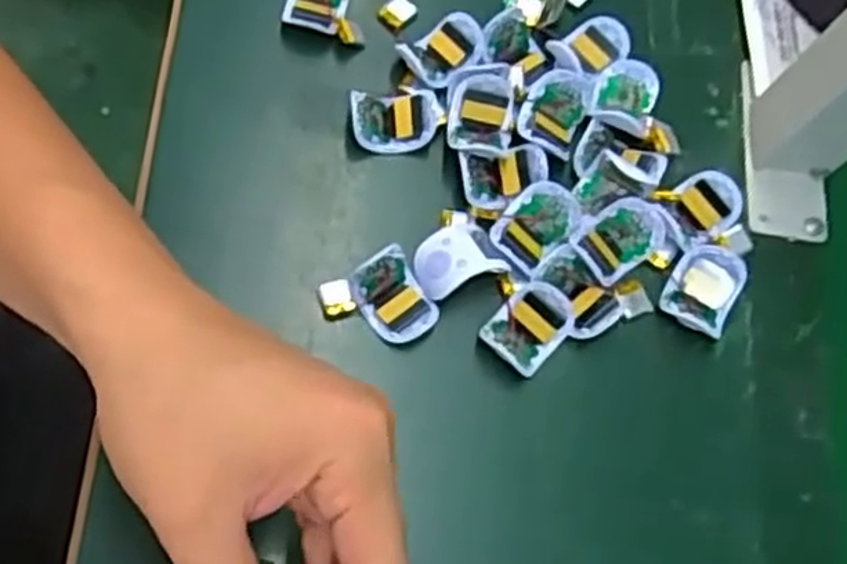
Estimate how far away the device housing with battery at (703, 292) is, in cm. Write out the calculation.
Endpoints: (724, 247), (683, 329)
True span ≈ 4.4 cm
Span in the image = √((724 - 683)² + (329 - 247)²) = 92 px
Focal length ≈ 940 px
Depth = focal length · true span / span in the image = 940 · 4.4 / 92 = 45.0 cm
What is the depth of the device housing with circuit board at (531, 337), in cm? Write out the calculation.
Endpoints: (560, 291), (499, 363)
True span ≈ 4.4 cm
Span in the image = √((560 - 499)² + (363 - 291)²) = 94 px
Depth = focal length · true span / span in the image = 940 · 4.4 / 94 = 44.0 cm
